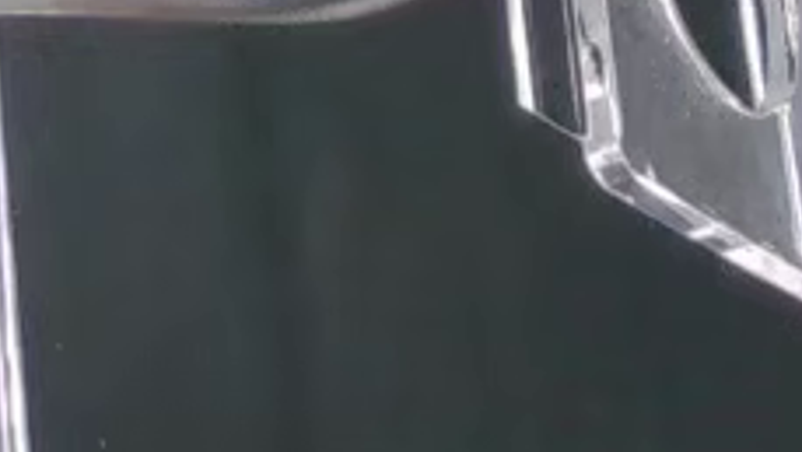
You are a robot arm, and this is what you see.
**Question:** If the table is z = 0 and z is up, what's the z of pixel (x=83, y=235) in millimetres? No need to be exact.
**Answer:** approx. 0 mm

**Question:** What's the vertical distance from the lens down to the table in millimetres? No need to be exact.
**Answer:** approx. 274 mm

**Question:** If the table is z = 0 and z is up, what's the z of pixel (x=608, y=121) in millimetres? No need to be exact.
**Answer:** approx. 174 mm

